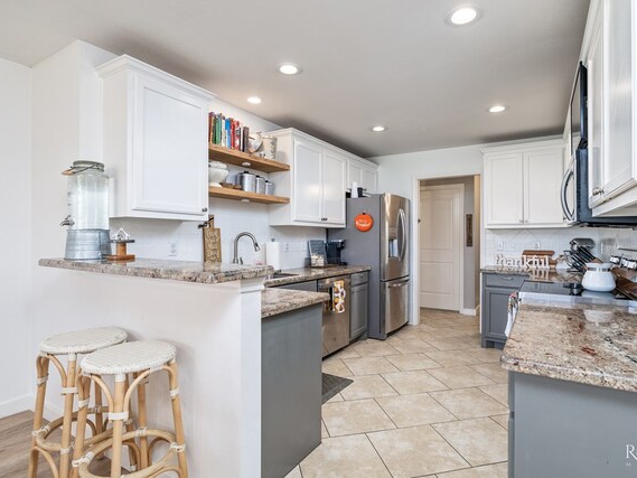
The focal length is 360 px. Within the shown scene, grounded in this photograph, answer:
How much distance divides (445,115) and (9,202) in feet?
11.8

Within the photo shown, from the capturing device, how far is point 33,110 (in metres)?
2.57

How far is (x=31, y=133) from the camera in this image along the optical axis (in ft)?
8.48

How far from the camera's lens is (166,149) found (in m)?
2.33

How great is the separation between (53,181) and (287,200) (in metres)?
1.83

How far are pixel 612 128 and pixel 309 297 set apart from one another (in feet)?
4.78

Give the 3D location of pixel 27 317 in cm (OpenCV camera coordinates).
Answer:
(-208, 56, 260)

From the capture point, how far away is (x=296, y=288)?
316 centimetres

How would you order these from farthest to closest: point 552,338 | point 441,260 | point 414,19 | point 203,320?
point 441,260 → point 414,19 → point 203,320 → point 552,338

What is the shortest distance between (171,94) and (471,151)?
12.0ft

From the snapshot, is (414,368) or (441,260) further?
(441,260)

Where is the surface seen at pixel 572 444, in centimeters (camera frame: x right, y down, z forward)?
(68, 55, 93)

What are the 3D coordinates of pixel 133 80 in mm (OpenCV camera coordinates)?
(-1100, -949, 2159)

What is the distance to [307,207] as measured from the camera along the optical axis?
12.4 ft

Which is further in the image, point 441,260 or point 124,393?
point 441,260

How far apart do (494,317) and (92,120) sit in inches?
157

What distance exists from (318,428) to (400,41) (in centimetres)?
237

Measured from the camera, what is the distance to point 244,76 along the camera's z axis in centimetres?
267

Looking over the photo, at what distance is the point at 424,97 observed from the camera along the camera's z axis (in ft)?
9.94

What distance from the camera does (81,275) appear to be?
2157 mm

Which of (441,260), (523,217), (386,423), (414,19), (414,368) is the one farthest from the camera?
(441,260)

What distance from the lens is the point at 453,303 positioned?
5845 millimetres
